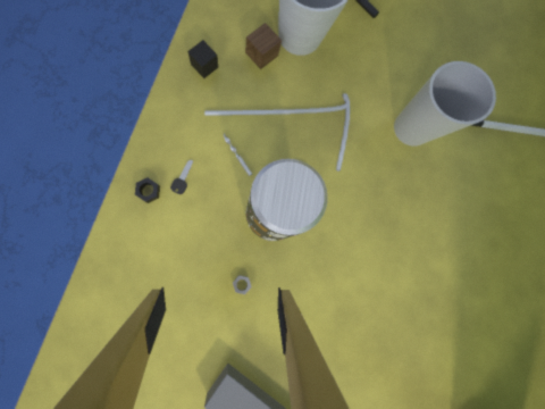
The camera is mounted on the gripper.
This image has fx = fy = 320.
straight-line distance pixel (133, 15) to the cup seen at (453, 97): 46.6 inches
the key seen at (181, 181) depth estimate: 14.8 inches
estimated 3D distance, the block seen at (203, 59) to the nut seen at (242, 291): 11.1 inches
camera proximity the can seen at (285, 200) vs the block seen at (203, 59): the can
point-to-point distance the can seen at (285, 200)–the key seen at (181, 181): 6.6 inches
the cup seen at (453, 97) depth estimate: 15.1 inches
